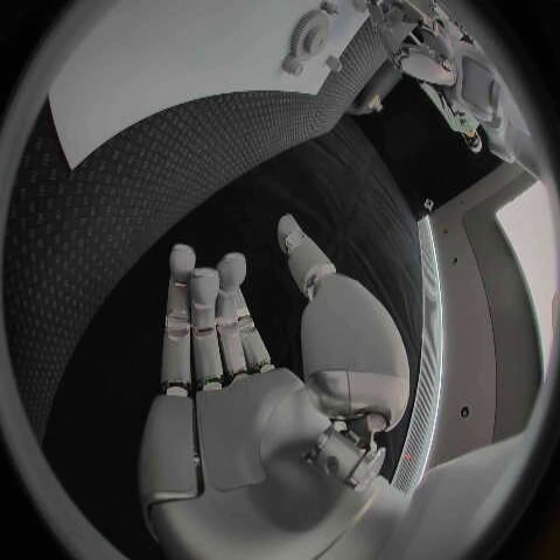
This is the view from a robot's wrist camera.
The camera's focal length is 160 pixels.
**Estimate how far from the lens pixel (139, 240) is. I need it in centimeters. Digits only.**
15.1

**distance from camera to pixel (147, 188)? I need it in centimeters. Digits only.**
12.0

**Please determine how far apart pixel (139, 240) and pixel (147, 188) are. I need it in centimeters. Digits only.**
6.1

